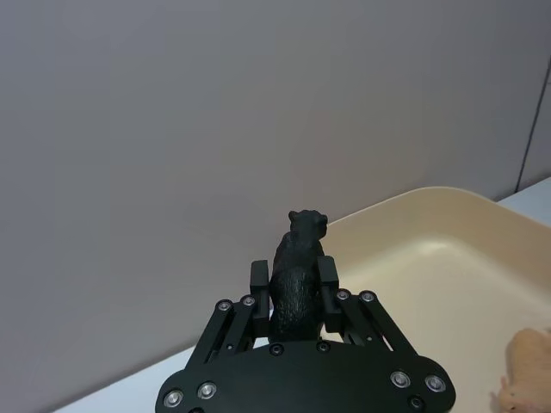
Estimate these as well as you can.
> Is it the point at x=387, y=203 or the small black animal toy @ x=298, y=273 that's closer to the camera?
small black animal toy @ x=298, y=273
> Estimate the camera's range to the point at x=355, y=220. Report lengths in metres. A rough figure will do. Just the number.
0.36
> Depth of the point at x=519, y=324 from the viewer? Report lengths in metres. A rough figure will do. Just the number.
0.33
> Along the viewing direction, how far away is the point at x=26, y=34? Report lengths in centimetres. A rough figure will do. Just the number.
18
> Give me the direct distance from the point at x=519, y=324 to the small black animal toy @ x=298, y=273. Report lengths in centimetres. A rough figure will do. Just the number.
30
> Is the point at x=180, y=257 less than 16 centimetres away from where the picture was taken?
No.
